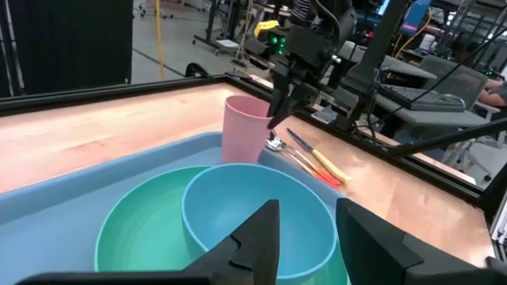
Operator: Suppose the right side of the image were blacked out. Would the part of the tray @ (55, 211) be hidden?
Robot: No.
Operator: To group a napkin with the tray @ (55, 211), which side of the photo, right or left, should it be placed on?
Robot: Left.
